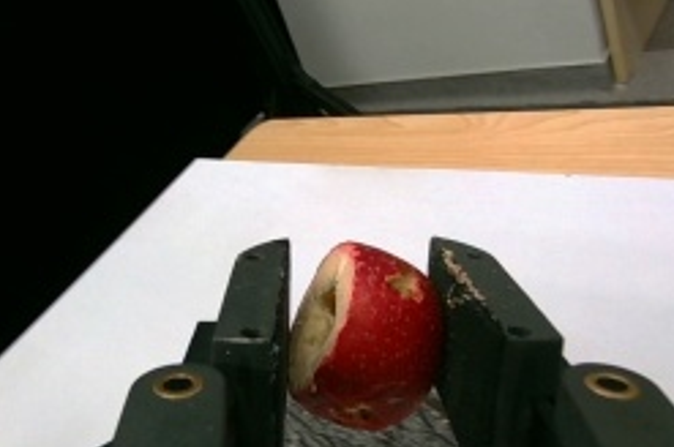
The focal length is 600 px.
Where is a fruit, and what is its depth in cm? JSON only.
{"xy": [369, 317], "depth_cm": 8.6}
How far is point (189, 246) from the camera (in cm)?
50.4
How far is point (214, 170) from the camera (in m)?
0.589
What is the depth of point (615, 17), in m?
1.200
